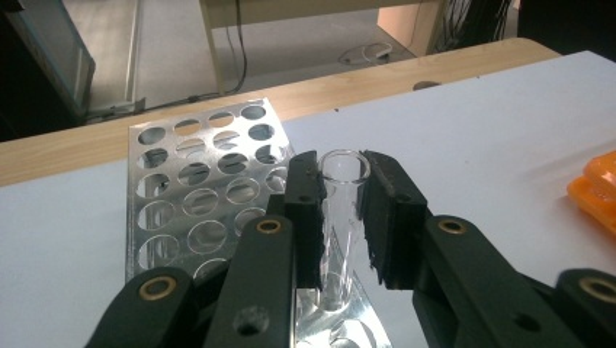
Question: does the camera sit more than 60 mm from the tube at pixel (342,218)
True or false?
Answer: true

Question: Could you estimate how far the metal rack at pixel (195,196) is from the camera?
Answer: I'd say 177 mm.

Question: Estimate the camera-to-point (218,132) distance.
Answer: 214 mm from the camera.

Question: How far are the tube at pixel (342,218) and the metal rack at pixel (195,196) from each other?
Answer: Around 108 mm, point to point.

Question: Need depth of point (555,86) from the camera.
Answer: Roughly 387 mm.

